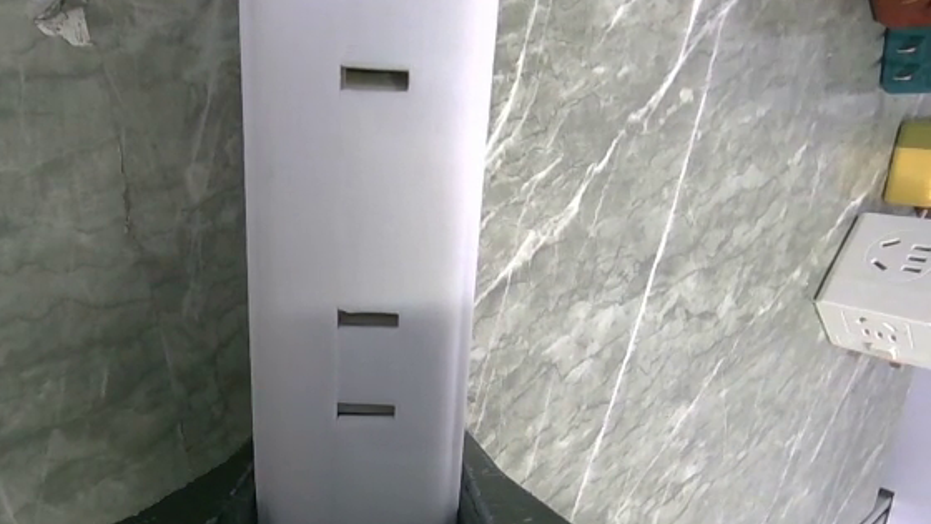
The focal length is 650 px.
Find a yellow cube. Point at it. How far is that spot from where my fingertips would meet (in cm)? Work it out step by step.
Where the fingertips would meet: pixel (370, 431), depth ≈ 14.9 cm
Yellow cube: pixel (910, 165), depth ≈ 36.4 cm
Forward = object depth - fingertip depth = 36.4 - 14.9 = 21.5 cm
Right of the fingertips ≈ 29.6 cm
Down from the fingertips ≈ -12.4 cm
Total distance = √(forward² + right² + down²) = √(21.5² + 29.6² + (-12.4)²) = 38.6 cm
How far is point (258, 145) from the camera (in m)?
0.081
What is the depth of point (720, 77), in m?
0.241
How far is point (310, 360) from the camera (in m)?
0.090
